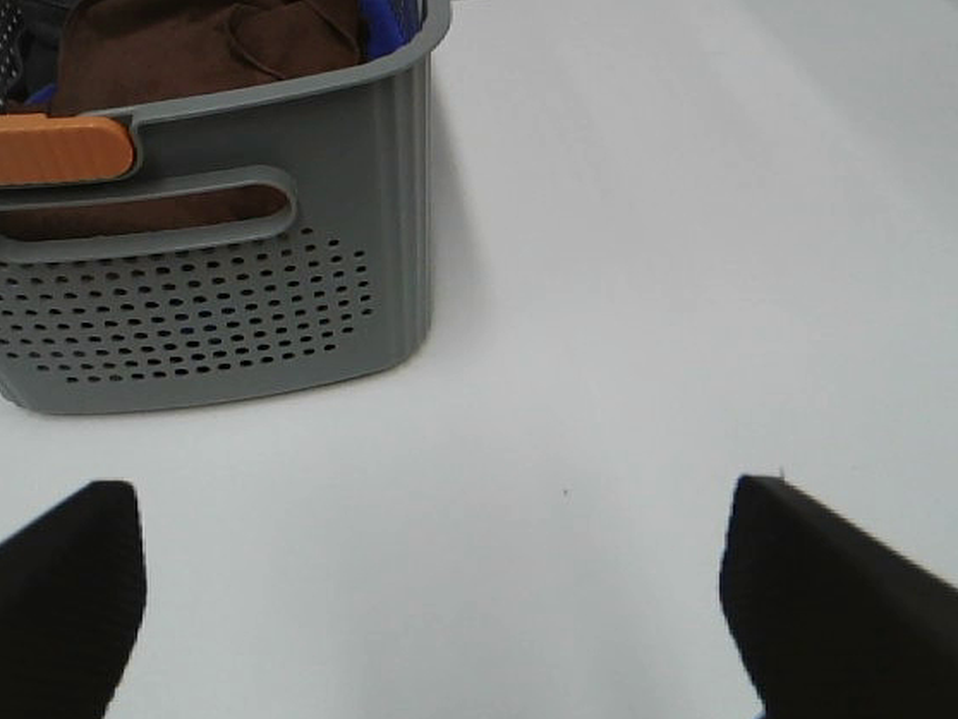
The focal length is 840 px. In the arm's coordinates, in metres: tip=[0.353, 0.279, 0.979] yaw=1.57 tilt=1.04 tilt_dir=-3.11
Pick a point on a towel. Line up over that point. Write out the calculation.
Towel: pixel (215, 26)
Where the gripper would land: below the image
Error right in the image ≈ -0.130 m
Error up in the image ≈ 0.394 m
Image right, in the arm's axes = (cos(yaw), sin(yaw)) = (cos(1.57), sin(1.57)) = (0.001, 1.000)
Image up, in the arm's axes = (-sin(yaw), cos(yaw)) = (-1.000, 0.001)
Move = error right × image right + error up × image up = -0.130 × (0.001, 1.000) + 0.394 × (-1.000, 0.001) = (-0.394, -0.130) m
Target = tip + move = (0.353, 0.279) + (-0.394, -0.130) = (-0.041, 0.149) m
Distance to move = √((-0.394)² + (-0.130)²) = 0.415 m
Lined up before moving (within 0.02 m)? 0.415 ≥ 0.02, so no
